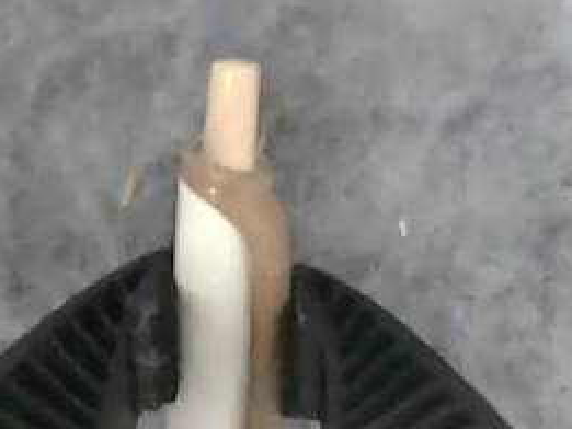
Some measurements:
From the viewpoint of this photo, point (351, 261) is 12 centimeters away.
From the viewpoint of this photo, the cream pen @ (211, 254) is 12 centimeters away.
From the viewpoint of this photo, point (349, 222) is 12 centimeters away.
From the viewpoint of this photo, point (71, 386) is 11 centimeters away.
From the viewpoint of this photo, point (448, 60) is 11 centimeters away.
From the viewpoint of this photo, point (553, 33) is 11 centimeters away.
